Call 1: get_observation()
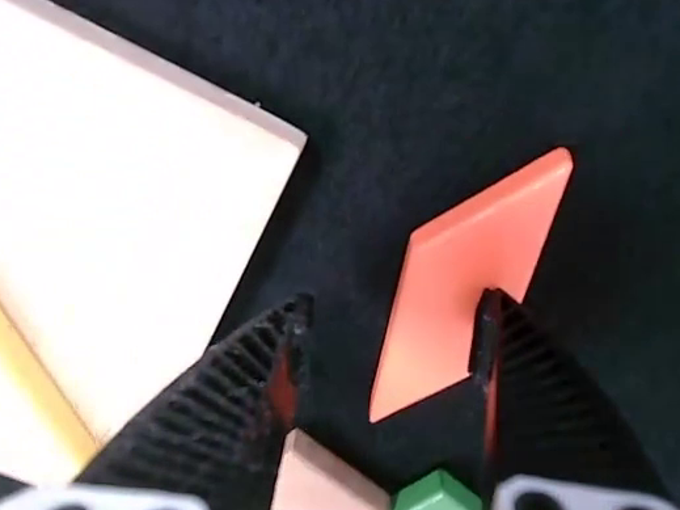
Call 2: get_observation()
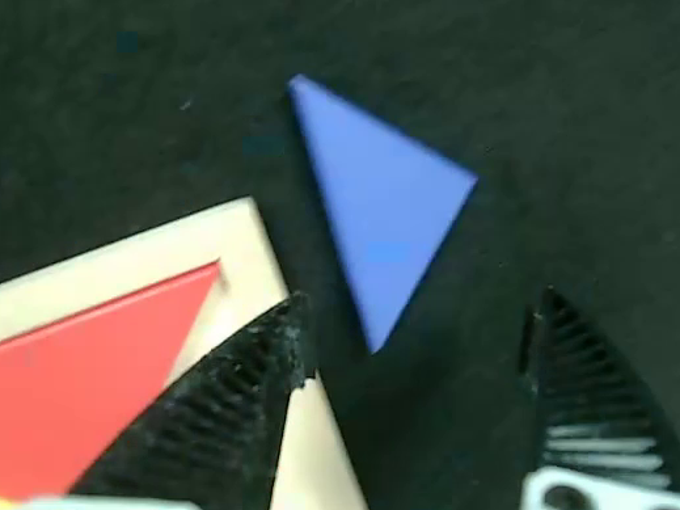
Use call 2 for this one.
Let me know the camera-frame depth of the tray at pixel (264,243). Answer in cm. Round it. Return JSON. {"estimate_cm": 14}
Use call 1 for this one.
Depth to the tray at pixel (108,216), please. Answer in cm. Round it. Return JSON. {"estimate_cm": 13}
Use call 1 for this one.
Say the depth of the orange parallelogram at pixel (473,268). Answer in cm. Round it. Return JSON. {"estimate_cm": 13}
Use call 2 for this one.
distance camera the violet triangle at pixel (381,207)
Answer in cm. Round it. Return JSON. {"estimate_cm": 15}
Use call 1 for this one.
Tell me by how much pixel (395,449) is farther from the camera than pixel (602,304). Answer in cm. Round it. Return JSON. {"estimate_cm": 3}
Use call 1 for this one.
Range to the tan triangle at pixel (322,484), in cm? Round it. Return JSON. {"estimate_cm": 15}
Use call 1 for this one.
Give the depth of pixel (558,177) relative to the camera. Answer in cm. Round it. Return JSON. {"estimate_cm": 12}
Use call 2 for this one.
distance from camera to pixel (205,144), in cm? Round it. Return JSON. {"estimate_cm": 14}
